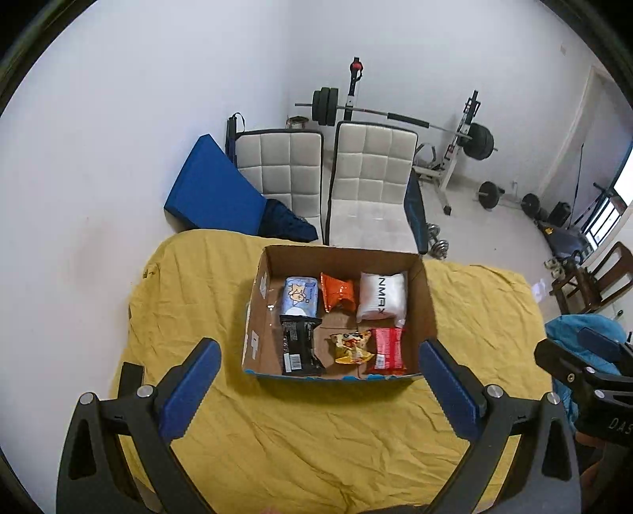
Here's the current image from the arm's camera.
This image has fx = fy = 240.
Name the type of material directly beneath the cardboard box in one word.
Cloth

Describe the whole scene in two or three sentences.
A cardboard box with six colourful packets rests on a surface covered in creased yellow cloth, with dark gripper jaws on either side in the foreground. Behind it are two chairs with white padded backs and a blue cushion. Barbells on and near a rack, a wooden chair and white walls fill the rest of the room.

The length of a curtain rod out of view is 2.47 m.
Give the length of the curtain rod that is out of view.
The curtain rod is 2.47 m long.

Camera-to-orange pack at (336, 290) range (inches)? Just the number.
19.1

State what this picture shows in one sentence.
An open cardboard box holding six snack-style packets sits on a yellow cloth, with two chairs and weightlifting equipment behind it.

